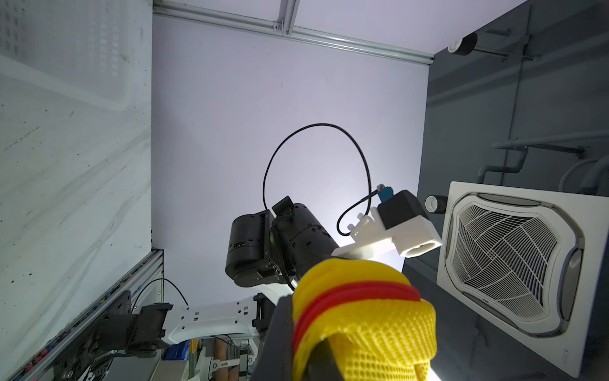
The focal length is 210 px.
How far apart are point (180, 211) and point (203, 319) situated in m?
0.40

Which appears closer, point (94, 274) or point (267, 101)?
point (94, 274)

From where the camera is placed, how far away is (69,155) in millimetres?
366

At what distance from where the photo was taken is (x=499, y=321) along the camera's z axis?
153.3 cm

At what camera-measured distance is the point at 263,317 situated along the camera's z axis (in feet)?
1.50

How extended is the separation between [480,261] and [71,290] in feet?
7.46

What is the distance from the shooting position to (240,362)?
2.892 feet

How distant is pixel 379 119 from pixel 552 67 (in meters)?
2.40

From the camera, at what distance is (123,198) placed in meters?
0.52

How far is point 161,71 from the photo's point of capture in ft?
2.23

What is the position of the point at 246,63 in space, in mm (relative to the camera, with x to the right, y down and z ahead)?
(-177, -390, 716)

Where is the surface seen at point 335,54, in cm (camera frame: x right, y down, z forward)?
(12.6, -44.1, 75.8)

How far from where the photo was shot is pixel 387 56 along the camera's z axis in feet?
2.55

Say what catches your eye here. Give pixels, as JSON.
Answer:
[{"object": "yellow mesh", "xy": [366, 317]}]

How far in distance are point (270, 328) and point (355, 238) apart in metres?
0.15

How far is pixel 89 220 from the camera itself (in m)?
0.41

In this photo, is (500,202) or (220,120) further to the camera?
(500,202)

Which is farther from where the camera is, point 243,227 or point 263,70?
point 263,70
